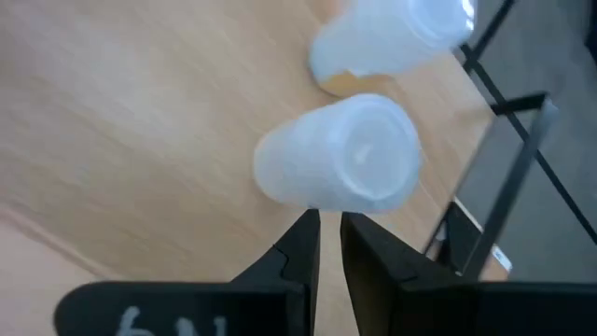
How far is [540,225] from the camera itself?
5.479 feet

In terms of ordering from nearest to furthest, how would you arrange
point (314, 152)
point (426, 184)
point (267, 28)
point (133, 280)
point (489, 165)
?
point (314, 152)
point (133, 280)
point (267, 28)
point (426, 184)
point (489, 165)

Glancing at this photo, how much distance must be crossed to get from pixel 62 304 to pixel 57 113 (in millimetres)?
86

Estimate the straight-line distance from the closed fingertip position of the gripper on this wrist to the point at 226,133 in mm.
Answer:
54

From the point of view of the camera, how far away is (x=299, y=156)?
0.089 meters

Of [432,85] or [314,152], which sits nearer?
[314,152]

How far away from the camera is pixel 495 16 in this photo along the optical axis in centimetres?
175.0

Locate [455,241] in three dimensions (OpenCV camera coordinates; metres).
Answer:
(0.183, 0.084, 0.356)

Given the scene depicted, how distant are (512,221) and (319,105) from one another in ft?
6.025

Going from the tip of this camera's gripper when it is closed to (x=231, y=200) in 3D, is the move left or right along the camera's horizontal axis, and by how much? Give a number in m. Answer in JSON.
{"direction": "left", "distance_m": 0.038}

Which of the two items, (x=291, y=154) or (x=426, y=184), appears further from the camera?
(x=426, y=184)

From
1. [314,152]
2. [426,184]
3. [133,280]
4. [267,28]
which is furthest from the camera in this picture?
[426,184]

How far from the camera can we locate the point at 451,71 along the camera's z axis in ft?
0.598

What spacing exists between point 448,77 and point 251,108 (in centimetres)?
12.5

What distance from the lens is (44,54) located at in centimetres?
9.5

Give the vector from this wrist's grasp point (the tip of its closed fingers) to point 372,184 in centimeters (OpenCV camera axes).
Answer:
(0.8, -1.5, -3.1)

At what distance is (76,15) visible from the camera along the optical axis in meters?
0.099

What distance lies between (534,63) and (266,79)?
2387 mm

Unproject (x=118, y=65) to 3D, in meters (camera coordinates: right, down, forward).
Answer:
(-0.064, -0.036, 0.105)

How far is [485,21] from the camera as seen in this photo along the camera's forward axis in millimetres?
1706

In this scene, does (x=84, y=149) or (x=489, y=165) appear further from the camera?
(x=489, y=165)

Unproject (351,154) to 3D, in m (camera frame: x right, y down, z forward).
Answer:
(0.013, -0.004, 0.077)

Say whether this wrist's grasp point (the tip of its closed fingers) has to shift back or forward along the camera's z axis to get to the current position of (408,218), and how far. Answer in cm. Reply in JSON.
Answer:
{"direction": "forward", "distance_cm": 5.6}

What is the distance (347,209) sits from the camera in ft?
0.267

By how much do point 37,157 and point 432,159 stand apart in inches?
6.99

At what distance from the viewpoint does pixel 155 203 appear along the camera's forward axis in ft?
0.358
